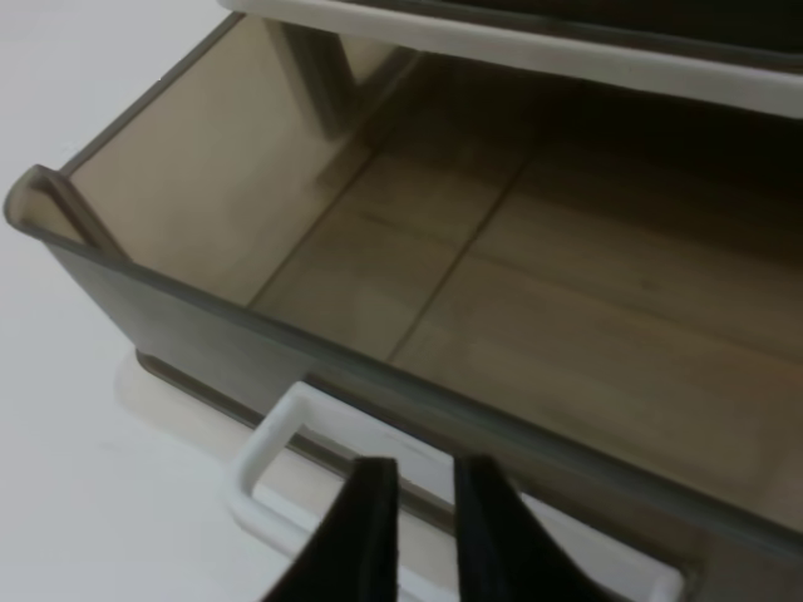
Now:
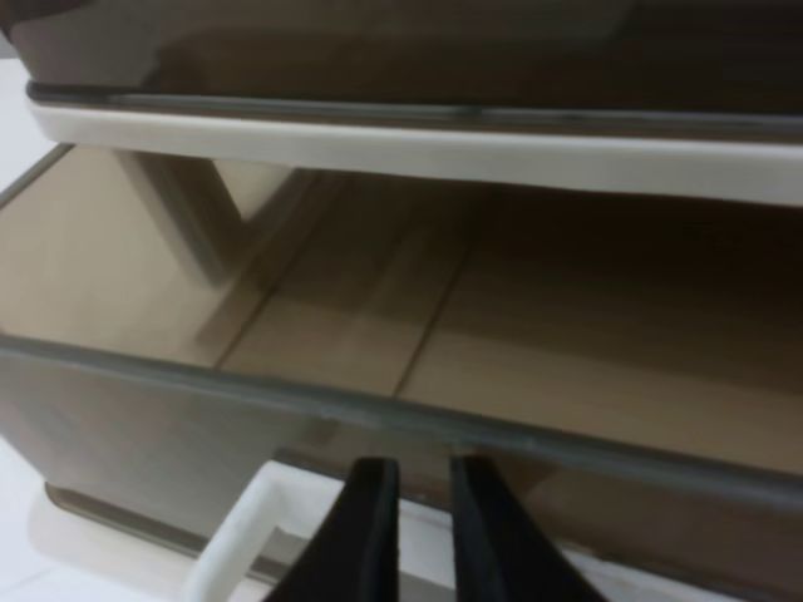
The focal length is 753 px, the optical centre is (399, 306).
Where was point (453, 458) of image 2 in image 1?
on the gripper
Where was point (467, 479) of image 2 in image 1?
on the gripper
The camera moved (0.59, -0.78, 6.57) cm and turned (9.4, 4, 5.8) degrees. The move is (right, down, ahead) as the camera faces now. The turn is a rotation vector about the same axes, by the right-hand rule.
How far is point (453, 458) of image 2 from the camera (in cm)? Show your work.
Match in image 1: it moves with the camera, so can't triangulate
Depth by eye ≈ 11.6 cm
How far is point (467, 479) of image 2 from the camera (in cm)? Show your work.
Match in image 1: it moves with the camera, so can't triangulate
Depth by eye ≈ 10.6 cm
